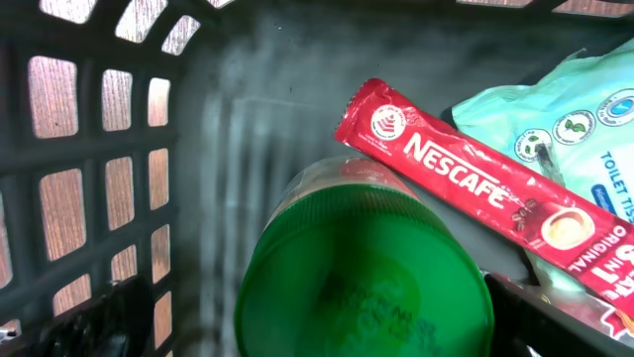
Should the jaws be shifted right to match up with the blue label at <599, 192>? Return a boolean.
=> True
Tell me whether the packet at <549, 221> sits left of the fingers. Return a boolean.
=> False
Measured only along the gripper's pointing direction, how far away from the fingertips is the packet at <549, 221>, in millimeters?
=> 40 mm
